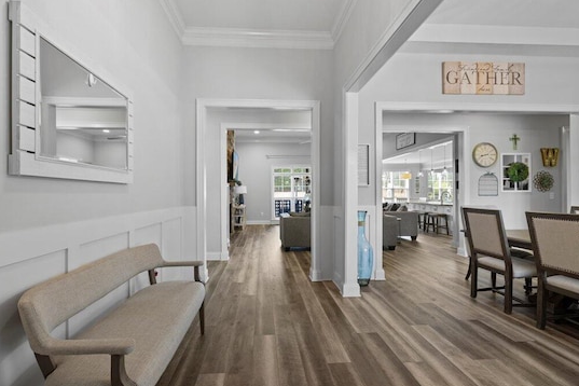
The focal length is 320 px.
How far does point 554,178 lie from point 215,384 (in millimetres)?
7093

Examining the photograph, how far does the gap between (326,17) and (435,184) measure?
29.6 ft

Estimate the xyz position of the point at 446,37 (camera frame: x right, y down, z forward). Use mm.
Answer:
(1694, -1688, 3571)

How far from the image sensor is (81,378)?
1.16m

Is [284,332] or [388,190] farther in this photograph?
[388,190]

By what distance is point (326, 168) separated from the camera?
4.10 meters

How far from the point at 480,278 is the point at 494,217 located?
5.56 feet

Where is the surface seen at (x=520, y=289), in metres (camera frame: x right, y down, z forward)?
(2.69, 1.13, 3.91)

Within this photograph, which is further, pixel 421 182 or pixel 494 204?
pixel 421 182

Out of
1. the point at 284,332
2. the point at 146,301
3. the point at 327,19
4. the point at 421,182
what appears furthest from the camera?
the point at 421,182

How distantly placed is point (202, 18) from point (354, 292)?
349 cm

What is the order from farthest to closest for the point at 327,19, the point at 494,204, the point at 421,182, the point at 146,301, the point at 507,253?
the point at 421,182 → the point at 494,204 → the point at 327,19 → the point at 507,253 → the point at 146,301

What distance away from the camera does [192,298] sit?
210cm

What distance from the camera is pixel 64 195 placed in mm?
1544

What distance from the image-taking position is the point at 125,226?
7.27 feet

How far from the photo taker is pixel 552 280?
2700mm

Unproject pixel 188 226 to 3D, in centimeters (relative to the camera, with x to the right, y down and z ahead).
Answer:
(-126, 42, 390)

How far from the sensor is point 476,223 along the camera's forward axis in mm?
3459

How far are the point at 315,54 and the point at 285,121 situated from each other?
2221 millimetres

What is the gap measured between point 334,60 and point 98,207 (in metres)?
3.25

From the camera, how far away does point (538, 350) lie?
7.80 ft

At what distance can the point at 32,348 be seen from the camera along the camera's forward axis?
113cm

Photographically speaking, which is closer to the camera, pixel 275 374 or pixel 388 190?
pixel 275 374
